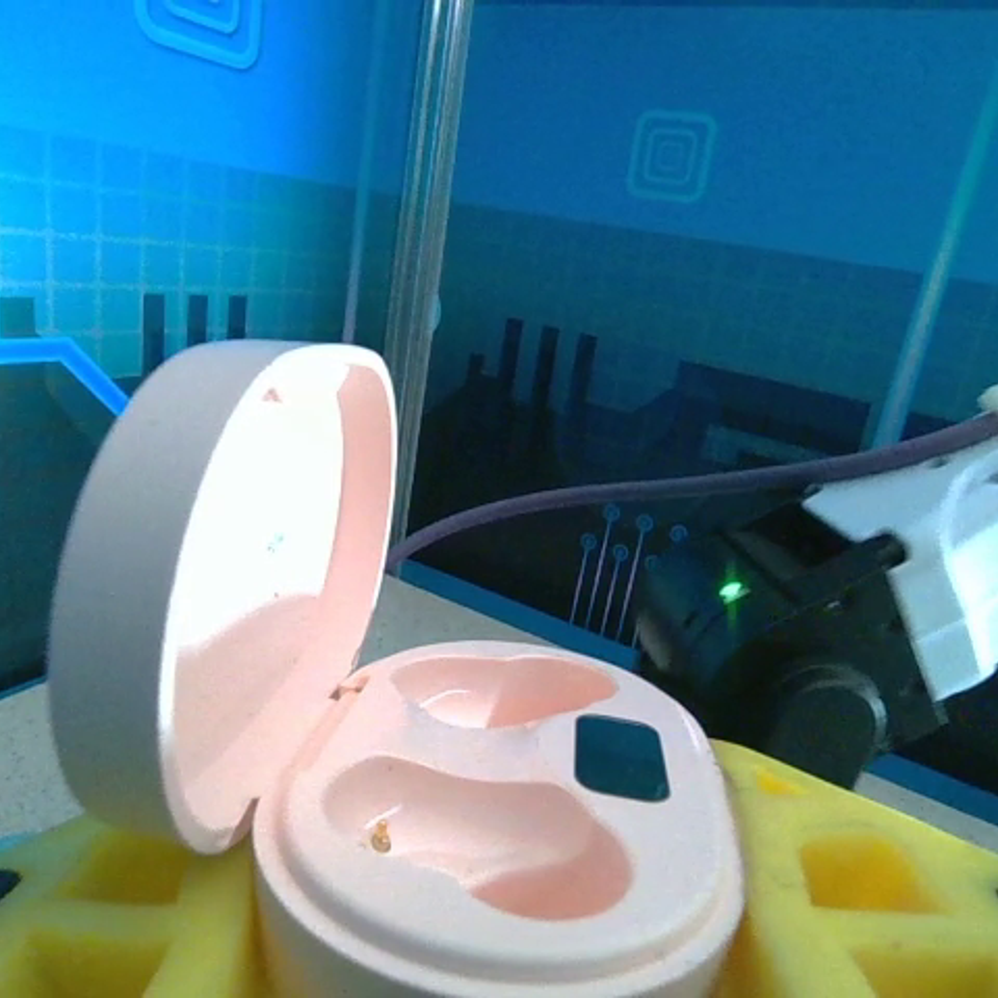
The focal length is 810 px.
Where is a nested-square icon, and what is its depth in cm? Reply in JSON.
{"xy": [672, 152], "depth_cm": 72.8}
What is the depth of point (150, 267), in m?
0.63
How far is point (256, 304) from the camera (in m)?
0.73
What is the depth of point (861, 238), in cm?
66.5
